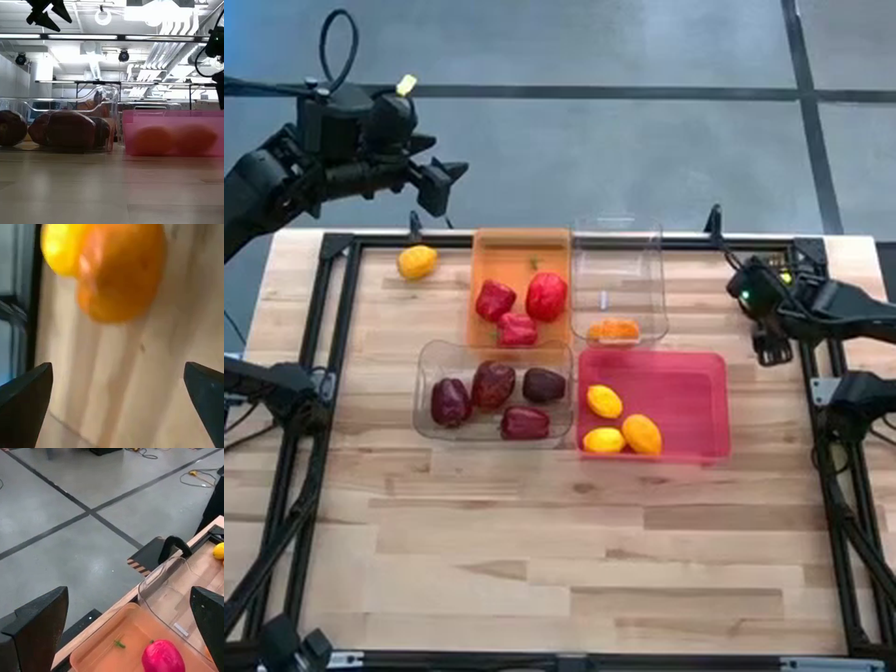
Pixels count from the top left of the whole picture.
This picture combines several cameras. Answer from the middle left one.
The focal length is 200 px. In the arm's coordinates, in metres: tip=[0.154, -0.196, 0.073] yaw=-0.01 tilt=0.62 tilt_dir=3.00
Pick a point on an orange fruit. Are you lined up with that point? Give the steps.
Orange fruit: pixel (118, 277)
Spot straight below the gripper: (173, 335)
Gap right in the image ~ -0.023 m
Gap up in the image ~ 0.050 m
Image right, in the arm's axes = (cos(yaw), sin(yaw)) = (cos(-0.01), sin(-0.01)) = (1.000, -0.010)
Image up, in the arm's axes = (-sin(yaw), cos(yaw)) = (0.010, 1.000)
Move = gap right * image right + gap up * image up = -0.023 * (1.000, -0.010) + 0.050 * (0.010, 1.000) = (-0.022, 0.050) m
Target = tip + move = (0.154, -0.196) + (-0.022, 0.050) = (0.132, -0.146) m
Length of the move = sqrt((-0.022)**2 + 0.050**2) = 0.055 m
Lined up (within 0.02 m)? 0.055 >= 0.02, so no
